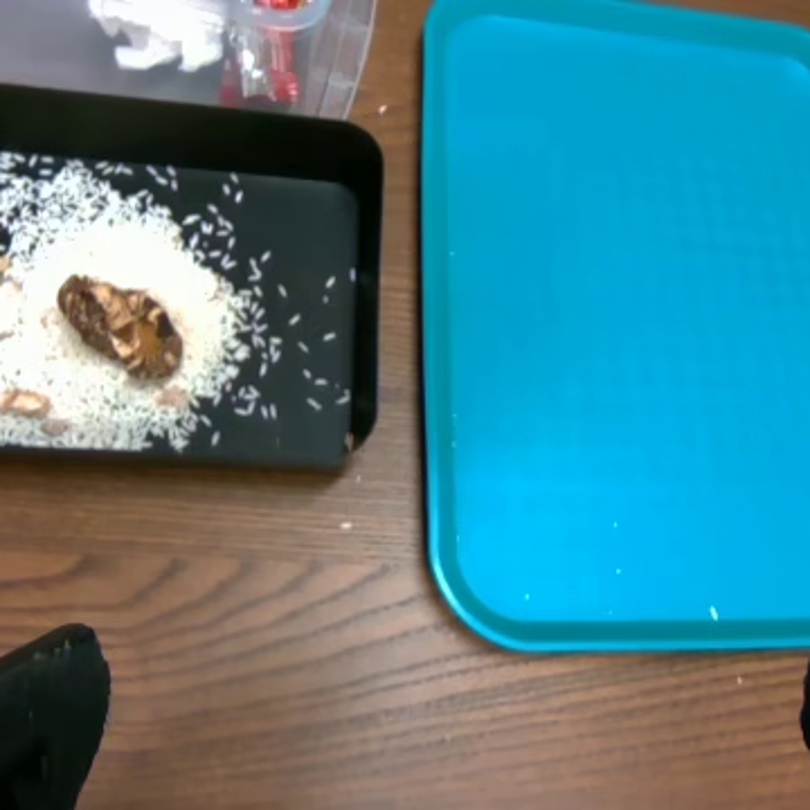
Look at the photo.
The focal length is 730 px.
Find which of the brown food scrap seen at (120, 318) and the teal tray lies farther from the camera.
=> the teal tray
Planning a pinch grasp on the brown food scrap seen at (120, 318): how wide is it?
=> 3.4 centimetres
